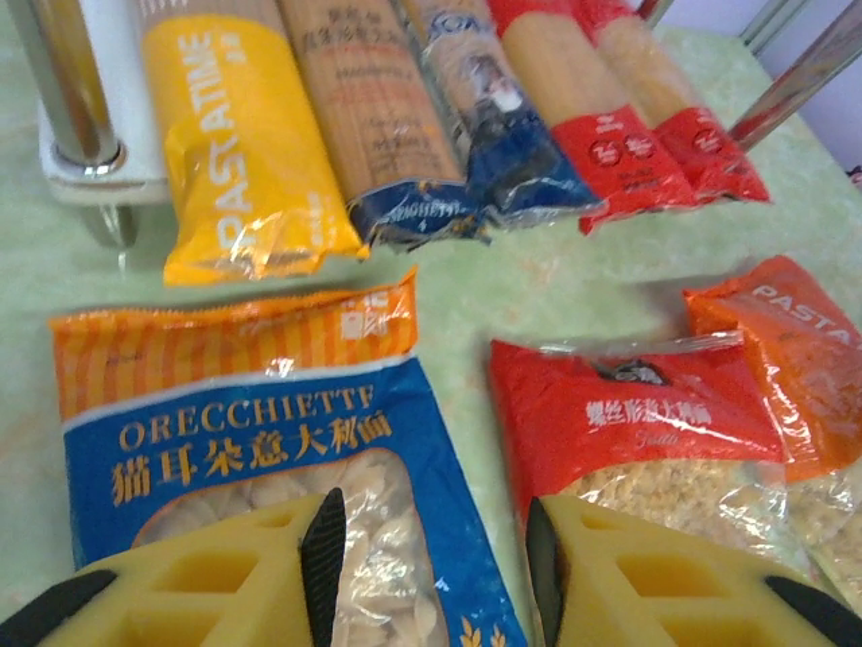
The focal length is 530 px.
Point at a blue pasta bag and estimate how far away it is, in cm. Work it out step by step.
Pixel: (205, 417)
Edge pixels: (70, 507), (457, 461)
Span in the image = sqrt((457 - 70)^2 + (507 - 461)^2) = 390 px
Actual span: about 17.4 cm
Depth = focal length * actual span / span in the image = 530 * 17.4 / 390 = 23.6 cm
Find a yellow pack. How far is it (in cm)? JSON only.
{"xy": [259, 202], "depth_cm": 22.9}
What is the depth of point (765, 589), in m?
0.058
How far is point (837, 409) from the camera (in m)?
0.353
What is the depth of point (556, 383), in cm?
30.7
